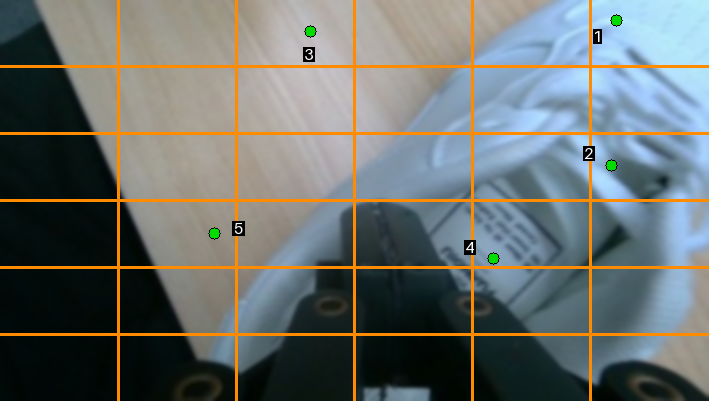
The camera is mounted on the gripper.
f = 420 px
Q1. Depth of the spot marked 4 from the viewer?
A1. The distance from the camera to the spot marked 4 is 0.157m.

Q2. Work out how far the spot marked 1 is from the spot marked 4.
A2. Going straight from the spot marked 1 to the spot marked 4 covers 0.104m.

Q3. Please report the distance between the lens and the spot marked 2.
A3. The z-distance from the camera to the spot marked 2 is 0.142m.

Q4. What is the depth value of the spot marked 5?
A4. The picture puts the spot marked 5 at a depth of 0.186m.

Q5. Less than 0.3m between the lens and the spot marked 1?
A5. Yes.

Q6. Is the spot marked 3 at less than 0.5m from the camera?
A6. Yes.

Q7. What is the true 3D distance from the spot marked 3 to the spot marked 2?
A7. Measured point to point, the spot marked 3 and the spot marked 2 are 0.152m apart.

